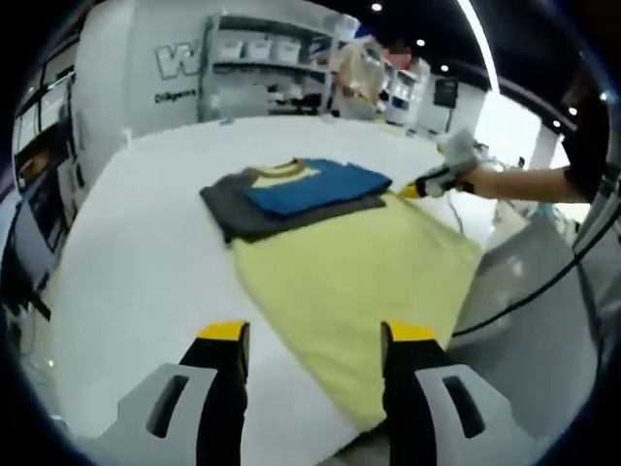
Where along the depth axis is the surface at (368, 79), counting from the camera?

about 138.0 centimeters

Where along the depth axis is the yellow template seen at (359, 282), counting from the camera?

about 22.3 centimeters

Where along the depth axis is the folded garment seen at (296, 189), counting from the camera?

about 35.5 centimeters

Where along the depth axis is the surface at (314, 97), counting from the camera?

about 248.8 centimeters

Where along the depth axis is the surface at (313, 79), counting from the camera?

about 264.7 centimeters

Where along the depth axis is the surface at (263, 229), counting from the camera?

about 25.8 centimeters

